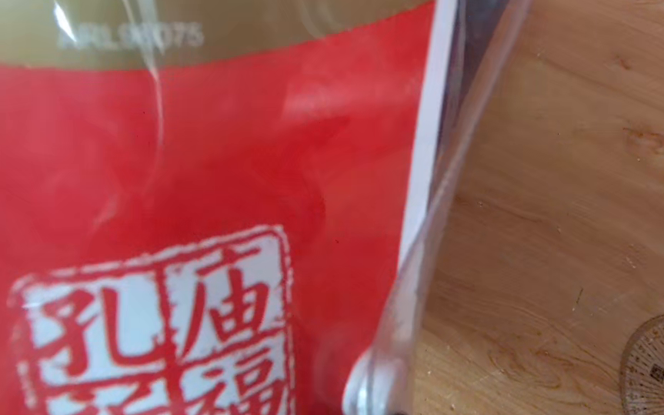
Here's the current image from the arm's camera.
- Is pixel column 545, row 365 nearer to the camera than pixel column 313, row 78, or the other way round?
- That would be pixel column 313, row 78.
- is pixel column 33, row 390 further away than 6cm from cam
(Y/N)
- Y
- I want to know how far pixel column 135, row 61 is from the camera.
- Looks like 6.5cm.
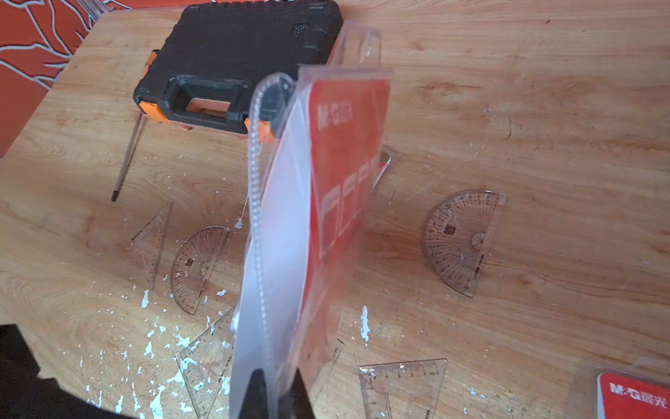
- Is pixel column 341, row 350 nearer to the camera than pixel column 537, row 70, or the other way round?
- That would be pixel column 341, row 350.
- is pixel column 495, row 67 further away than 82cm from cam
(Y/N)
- N
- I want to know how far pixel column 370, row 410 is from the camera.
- Looks like 28.1cm.
